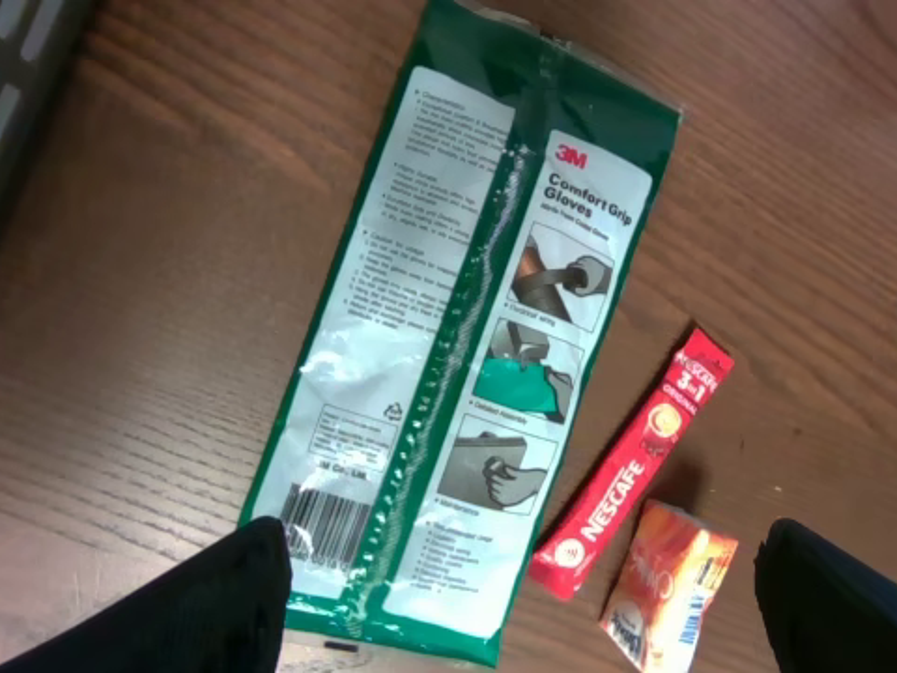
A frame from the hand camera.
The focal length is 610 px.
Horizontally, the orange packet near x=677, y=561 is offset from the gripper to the right.
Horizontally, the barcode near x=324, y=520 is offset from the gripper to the left.
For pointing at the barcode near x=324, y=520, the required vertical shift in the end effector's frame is down.
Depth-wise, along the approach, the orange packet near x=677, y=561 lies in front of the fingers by 138 millimetres.
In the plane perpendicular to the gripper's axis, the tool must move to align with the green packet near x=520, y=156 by 1 millimetre right and 23 millimetres up.
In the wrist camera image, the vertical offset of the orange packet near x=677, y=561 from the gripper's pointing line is 147 millimetres down.
